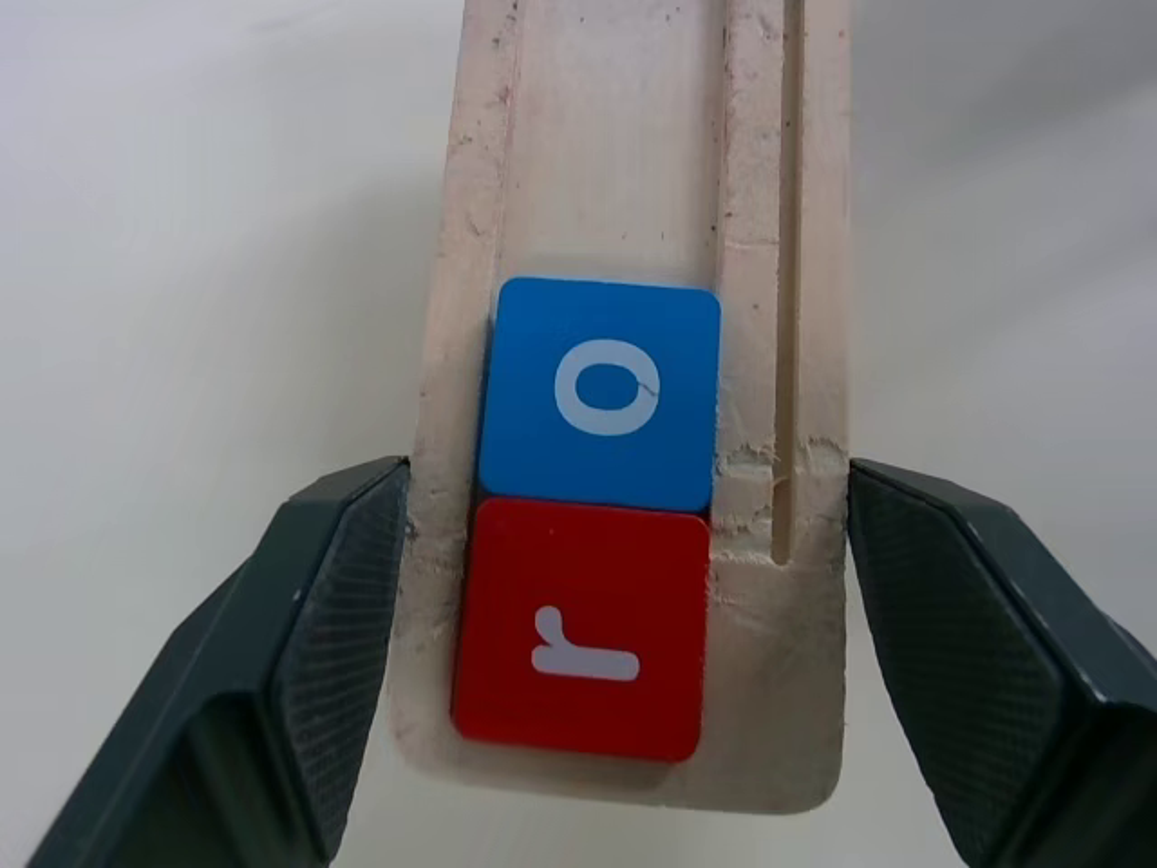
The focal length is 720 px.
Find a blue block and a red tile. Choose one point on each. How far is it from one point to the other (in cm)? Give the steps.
Blue block: at (604, 369), depth ~ 9.9 cm
Red tile: at (584, 619), depth ~ 9.0 cm
Gap across the image ~ 3.2 cm
Depth gap = 9.9 - 9.0 = 0.9 cm
Straight-line distance = sqrt(gap across the image**2 + depth gap**2) = sqrt(3.2**2 + 0.9**2) = 3.3 cm
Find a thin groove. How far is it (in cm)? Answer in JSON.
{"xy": [798, 107], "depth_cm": 11.2}
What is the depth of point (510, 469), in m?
0.096
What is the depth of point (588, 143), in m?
0.115
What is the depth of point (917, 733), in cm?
8.0
